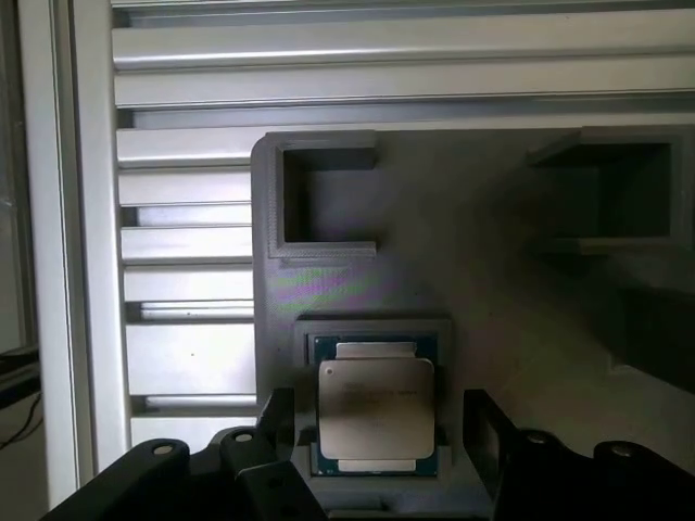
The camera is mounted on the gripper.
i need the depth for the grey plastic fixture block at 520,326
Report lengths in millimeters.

~165 millimeters

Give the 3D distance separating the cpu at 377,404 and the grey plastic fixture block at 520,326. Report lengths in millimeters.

~63 millimeters

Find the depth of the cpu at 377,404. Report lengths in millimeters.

~152 millimeters

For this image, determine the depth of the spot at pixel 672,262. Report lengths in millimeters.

~161 millimeters

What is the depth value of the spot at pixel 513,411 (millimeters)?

~167 millimeters

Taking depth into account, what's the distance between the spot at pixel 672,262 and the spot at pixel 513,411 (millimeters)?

~83 millimeters

